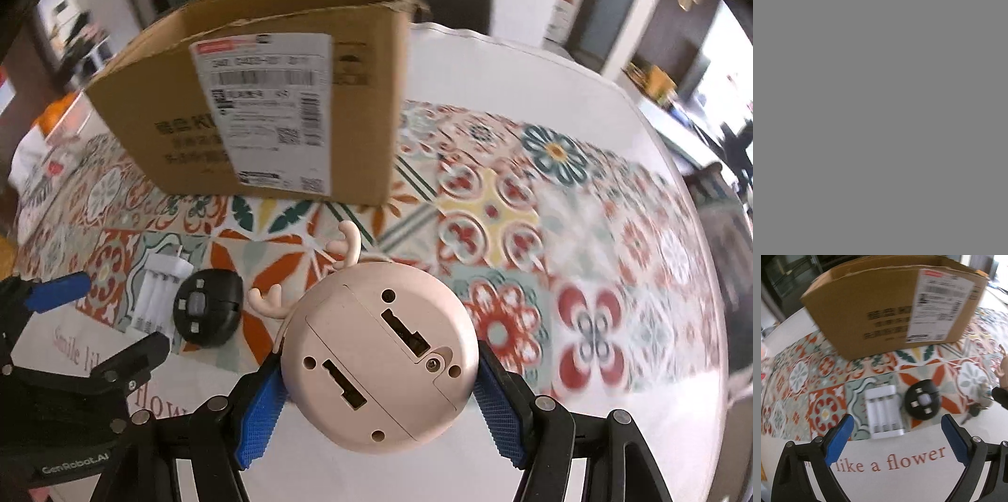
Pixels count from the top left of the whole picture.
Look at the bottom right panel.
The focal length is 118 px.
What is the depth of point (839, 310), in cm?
10.3
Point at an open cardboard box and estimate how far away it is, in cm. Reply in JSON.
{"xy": [894, 316], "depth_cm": 13.2}
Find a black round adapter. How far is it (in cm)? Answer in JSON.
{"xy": [922, 401], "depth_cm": 15.1}
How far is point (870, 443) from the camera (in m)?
0.160
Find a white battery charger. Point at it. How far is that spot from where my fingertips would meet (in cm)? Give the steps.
Where the fingertips would meet: at (897, 413), depth ≈ 13.1 cm
White battery charger: at (884, 410), depth ≈ 16.9 cm
Forward = object depth - fingertip depth = 16.9 - 13.1 = 3.8 cm
Right of the fingertips ≈ -1.9 cm
Down from the fingertips ≈ 0.6 cm
Total distance = √(forward² + right² + down²) = √(3.8² + (-1.9)² + 0.6²) = 4.3 cm
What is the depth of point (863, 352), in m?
0.193
